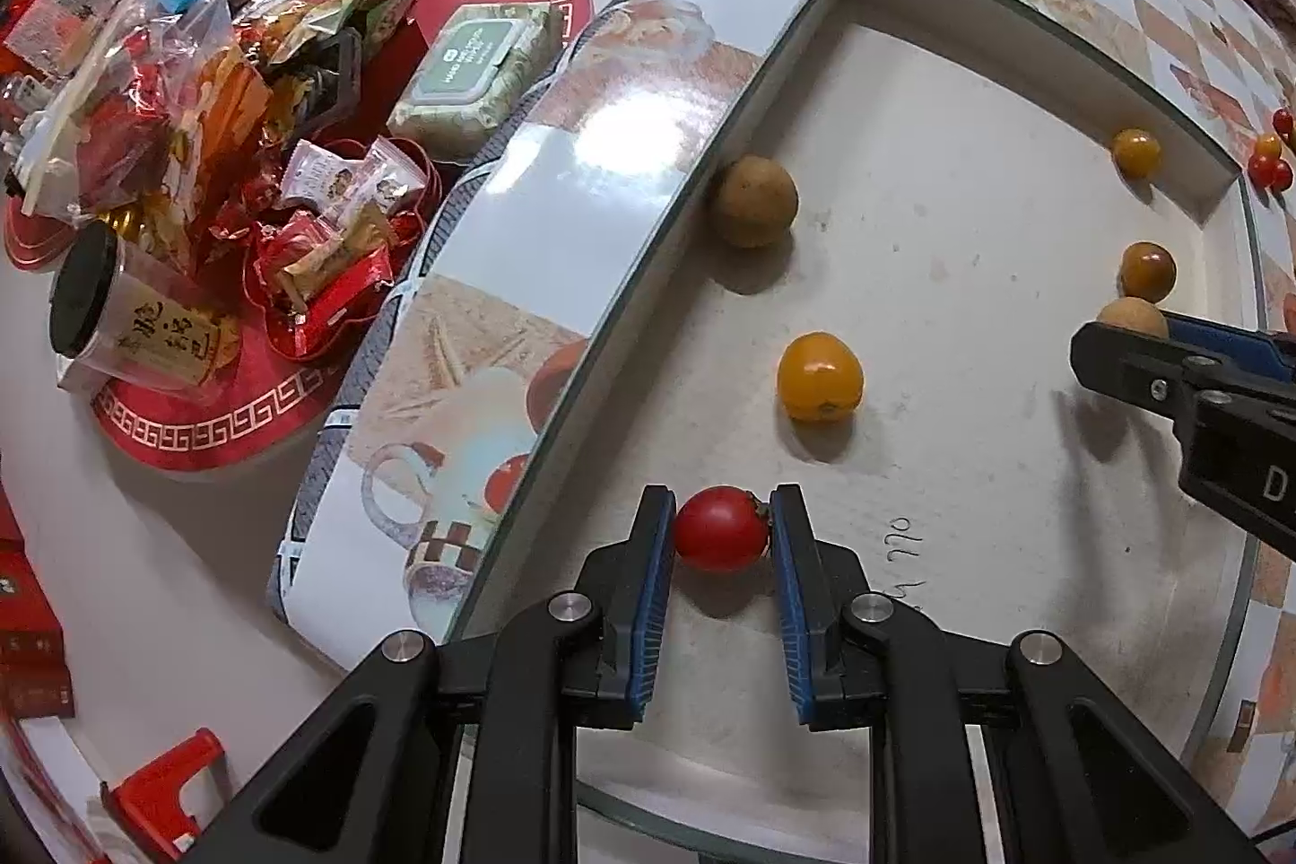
Considering only the image's vertical axis, the way the small orange fruit at (819, 375) lies from the brown fruit at (754, 201) is down.
the on-screen vertical direction for getting the brown fruit at (754, 201) to the red cherry tomato at (719, 529) is down
